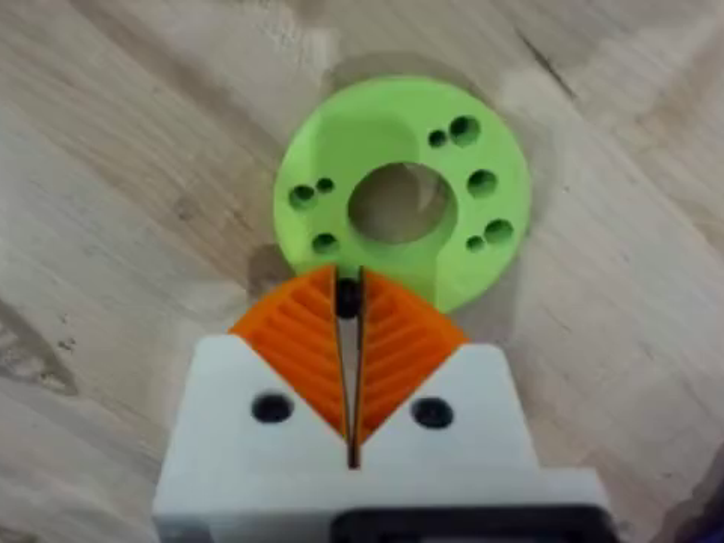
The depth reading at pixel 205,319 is 9 inches.
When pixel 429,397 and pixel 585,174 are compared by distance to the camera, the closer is pixel 429,397.
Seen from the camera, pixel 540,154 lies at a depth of 8 inches.
